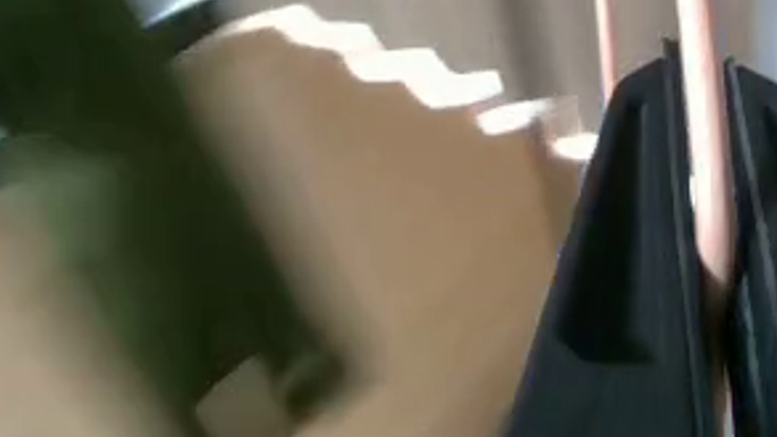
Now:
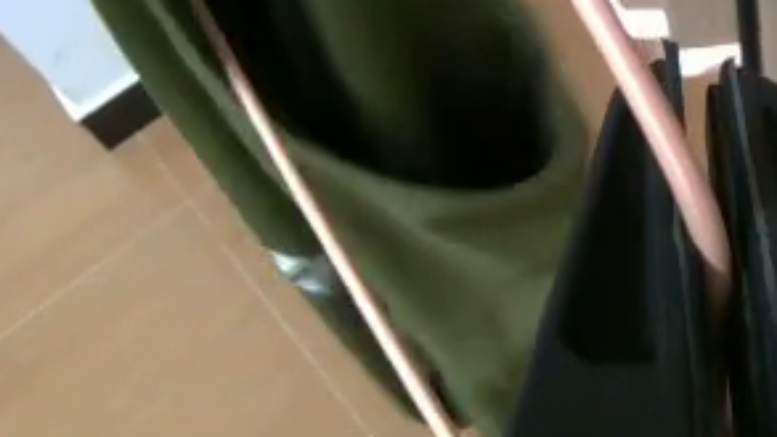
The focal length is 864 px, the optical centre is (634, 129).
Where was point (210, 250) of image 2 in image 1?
[19, 343]
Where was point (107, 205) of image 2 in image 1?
out of view
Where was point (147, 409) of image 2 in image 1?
out of view
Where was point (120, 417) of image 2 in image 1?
out of view
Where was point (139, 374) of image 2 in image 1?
out of view
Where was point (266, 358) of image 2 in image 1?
out of view
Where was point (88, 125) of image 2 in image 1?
out of view
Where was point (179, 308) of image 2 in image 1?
out of view
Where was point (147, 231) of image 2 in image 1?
out of view
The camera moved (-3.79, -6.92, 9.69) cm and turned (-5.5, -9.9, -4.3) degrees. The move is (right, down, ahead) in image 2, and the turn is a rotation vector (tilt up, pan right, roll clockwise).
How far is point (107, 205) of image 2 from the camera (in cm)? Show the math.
In image 1: out of view, so can't triangulate
Depth: about 161.2 cm
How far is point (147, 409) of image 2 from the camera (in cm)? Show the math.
In image 1: out of view, so can't triangulate
Depth: about 132.9 cm
